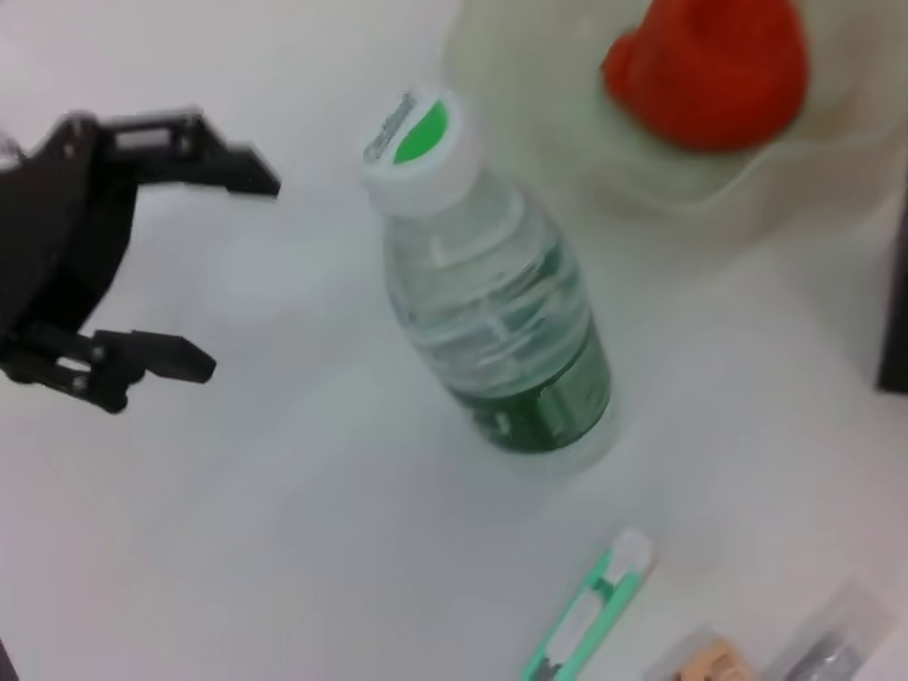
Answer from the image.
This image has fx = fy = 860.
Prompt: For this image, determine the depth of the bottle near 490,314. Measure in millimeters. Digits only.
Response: 244

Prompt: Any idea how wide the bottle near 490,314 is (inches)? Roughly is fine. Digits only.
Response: 2

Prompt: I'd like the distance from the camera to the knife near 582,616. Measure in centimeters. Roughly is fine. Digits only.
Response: 31

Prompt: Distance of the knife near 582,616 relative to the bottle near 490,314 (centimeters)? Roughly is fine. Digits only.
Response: 13

